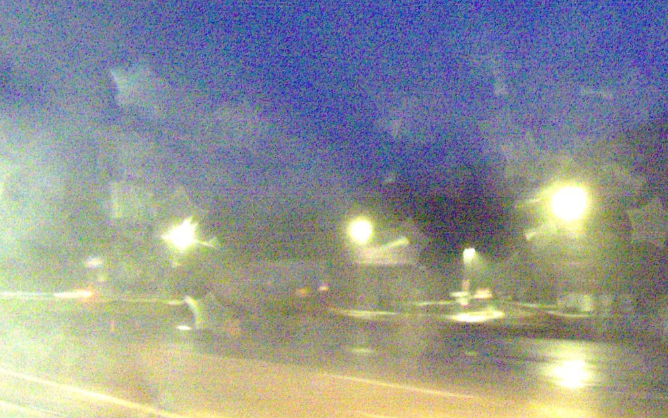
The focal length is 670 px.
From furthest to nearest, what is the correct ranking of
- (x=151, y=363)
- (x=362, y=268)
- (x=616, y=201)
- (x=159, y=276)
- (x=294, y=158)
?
(x=159, y=276), (x=616, y=201), (x=362, y=268), (x=151, y=363), (x=294, y=158)

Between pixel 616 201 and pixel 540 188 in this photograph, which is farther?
pixel 540 188

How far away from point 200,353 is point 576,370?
796 centimetres

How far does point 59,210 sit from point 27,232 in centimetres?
269

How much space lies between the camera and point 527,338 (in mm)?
14326

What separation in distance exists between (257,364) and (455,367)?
3.76m

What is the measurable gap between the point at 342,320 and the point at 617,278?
26.7 metres

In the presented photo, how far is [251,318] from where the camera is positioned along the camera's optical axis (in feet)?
83.0

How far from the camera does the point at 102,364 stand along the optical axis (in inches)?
515

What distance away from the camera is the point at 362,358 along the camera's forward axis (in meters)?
12.2

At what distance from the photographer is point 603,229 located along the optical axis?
1700 inches

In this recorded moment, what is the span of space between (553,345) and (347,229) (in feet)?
33.4

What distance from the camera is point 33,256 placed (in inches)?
1962

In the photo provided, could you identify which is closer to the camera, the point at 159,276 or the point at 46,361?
the point at 46,361

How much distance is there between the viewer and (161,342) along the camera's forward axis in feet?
58.6

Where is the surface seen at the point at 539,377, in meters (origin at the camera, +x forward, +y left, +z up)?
(8.91, -2.86, -2.27)

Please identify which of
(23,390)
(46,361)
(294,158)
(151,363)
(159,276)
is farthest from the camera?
(159,276)

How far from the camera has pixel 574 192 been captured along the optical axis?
58.5 metres

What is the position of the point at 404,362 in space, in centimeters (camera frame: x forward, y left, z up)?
(1134, -122, -255)

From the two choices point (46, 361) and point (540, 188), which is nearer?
point (46, 361)

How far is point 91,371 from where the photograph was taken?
12095mm

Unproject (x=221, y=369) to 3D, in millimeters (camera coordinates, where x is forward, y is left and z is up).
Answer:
(11664, 1867, -2640)

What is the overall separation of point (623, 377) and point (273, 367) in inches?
226
